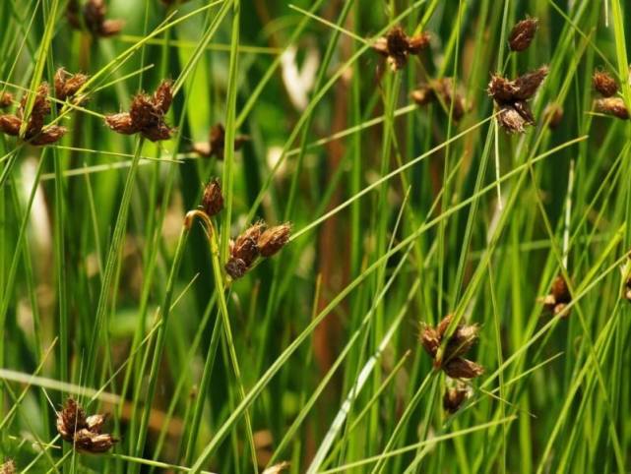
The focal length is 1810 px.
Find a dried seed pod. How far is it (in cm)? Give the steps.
Location: (83, 429)
Edges: (60, 411), (108, 448)
Span in the image = √((108 - 60)² + (448 - 411)²) = 61 px
Physical span ≈ 2.0 cm
Distance from the camera = focal length × physical span / span in the image = 1810 × 2.0 / 61 = 59.3 cm
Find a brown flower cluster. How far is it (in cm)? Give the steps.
Location: (146, 115)
Edges: (114, 131), (172, 98)
Span in the image = √((172 - 114)² + (131 - 98)²) = 67 px
Physical span ≈ 2.2 cm
Distance from the camera = focal length × physical span / span in the image = 1810 × 2.2 / 67 = 59.4 cm
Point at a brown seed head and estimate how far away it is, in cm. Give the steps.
Location: (463, 369)
Edges: (442, 367), (483, 371)
Span in the image = √((483 - 442)² + (371 - 367)²) = 41 px
Physical span ≈ 1.4 cm
Distance from the camera = focal length × physical span / span in the image = 1810 × 1.4 / 41 = 61.8 cm
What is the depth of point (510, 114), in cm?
58.8
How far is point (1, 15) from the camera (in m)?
0.833
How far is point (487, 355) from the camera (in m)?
0.798
